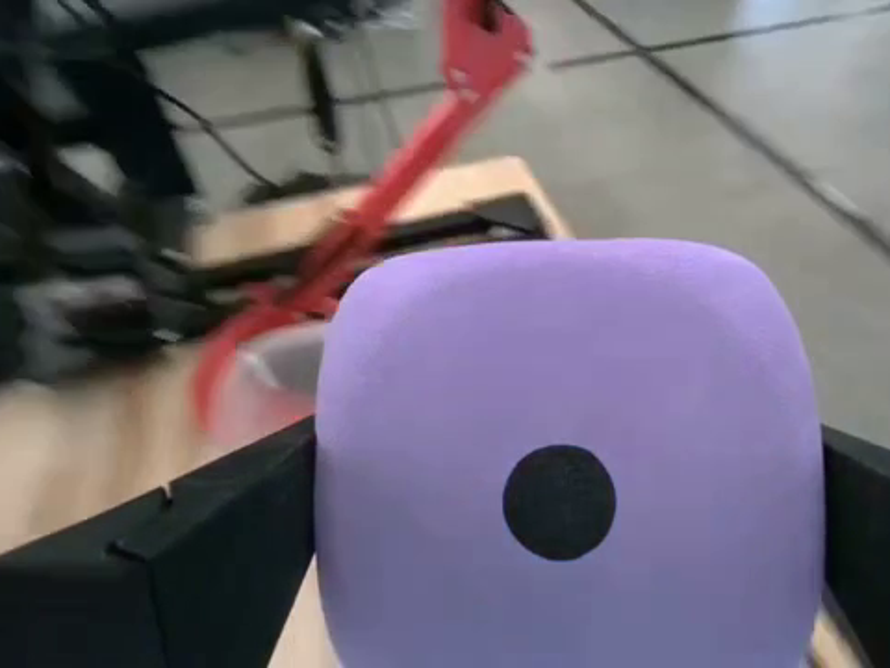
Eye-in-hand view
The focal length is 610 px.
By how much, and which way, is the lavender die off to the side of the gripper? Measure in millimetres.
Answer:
left by 3 mm
